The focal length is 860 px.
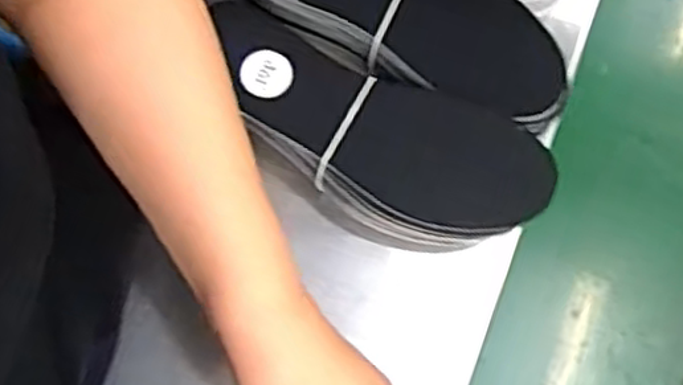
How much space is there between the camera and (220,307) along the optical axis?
35.3cm

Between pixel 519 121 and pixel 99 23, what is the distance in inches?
9.21

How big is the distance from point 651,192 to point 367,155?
0.662 ft

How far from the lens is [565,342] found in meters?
0.52

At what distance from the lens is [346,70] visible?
48.8cm

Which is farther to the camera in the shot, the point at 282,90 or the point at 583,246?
the point at 583,246

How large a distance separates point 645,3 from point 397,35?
196mm

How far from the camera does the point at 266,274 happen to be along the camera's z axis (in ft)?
1.17

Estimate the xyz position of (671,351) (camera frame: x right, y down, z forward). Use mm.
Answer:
(203, 97, 518)

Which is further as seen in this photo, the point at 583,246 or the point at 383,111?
the point at 583,246

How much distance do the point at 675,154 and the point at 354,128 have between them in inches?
8.86

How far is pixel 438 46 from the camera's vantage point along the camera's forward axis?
488 millimetres

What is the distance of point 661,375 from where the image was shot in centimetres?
51.6

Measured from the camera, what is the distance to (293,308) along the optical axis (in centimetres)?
35.9

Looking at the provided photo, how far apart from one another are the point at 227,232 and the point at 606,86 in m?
0.32

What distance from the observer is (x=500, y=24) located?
0.49 meters

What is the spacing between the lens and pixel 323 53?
0.49 m

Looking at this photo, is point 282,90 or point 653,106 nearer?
point 282,90

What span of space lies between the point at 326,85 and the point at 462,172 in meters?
0.09

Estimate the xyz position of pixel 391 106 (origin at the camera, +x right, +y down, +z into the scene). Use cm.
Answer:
(2.8, -4.9, 48.1)

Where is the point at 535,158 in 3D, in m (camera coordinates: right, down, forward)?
(0.106, -0.019, 0.462)
